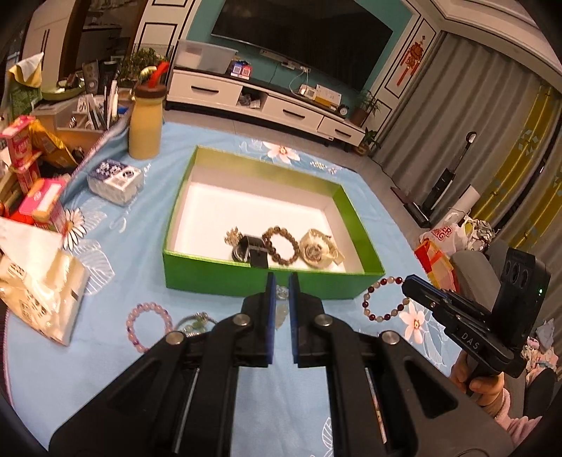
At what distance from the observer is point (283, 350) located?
219mm

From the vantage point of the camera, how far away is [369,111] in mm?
2191

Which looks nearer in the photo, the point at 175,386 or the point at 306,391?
the point at 175,386

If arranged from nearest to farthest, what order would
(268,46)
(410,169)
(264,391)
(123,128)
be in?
(264,391) → (123,128) → (268,46) → (410,169)

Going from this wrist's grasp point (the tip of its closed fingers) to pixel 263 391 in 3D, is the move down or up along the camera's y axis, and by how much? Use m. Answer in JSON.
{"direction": "down", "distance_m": 0.142}

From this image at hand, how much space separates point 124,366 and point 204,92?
1842 mm

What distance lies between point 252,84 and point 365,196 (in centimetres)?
149.0

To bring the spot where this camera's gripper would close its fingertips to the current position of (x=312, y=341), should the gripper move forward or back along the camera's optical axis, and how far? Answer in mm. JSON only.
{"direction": "back", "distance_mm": 60}

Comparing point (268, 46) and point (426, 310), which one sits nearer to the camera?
point (426, 310)

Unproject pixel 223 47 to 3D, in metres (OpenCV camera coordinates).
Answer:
(-0.444, -1.350, 1.219)

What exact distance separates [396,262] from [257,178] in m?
0.35

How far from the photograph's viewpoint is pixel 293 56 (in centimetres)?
159.2

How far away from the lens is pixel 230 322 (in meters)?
0.08

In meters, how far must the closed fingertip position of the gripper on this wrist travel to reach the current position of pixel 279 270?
0.08

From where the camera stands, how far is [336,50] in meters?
1.58

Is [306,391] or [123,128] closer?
[306,391]

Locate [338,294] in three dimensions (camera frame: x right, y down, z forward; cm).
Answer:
(8.1, 10.0, 28.4)

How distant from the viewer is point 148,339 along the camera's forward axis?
165 millimetres

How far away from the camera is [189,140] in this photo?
440 mm

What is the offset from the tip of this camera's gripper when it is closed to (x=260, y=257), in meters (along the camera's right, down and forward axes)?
(-0.019, -0.001, 0.080)

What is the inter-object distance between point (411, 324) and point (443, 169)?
2277 millimetres

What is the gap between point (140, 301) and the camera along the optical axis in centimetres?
18.8

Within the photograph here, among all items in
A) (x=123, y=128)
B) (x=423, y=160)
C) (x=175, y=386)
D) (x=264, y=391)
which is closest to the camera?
(x=175, y=386)

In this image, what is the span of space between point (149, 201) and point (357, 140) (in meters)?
2.41

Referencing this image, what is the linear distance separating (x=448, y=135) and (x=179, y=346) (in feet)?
8.92

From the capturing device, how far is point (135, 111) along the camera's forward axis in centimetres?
27.9

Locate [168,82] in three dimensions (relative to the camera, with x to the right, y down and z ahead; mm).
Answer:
(-920, -1155, 1319)
